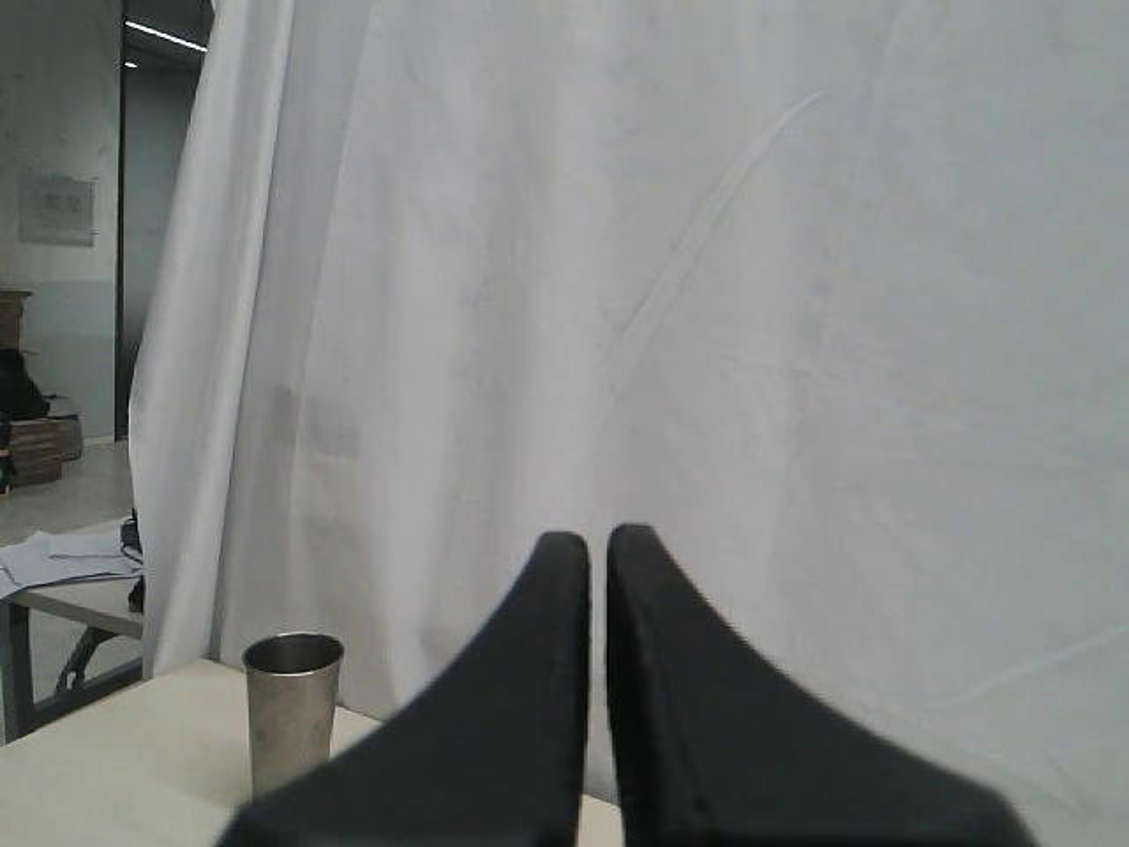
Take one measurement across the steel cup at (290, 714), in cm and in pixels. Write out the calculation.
True span ≈ 7.3 cm
Edge pixels: (248, 717), (333, 712)
Apparent span = √((333 - 248)² + (717 - 712)²) = 85 px
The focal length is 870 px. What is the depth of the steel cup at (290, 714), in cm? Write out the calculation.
Depth = focal length × true span / apparent span = 870 × 7.3 / 85 = 74.7 cm
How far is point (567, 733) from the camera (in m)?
0.07
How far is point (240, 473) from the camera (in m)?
1.03
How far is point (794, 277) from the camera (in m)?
0.74
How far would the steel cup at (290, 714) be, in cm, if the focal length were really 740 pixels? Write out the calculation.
Depth = focal length × true span / apparent span = 740 × 7.3 / 85 = 63.6 cm
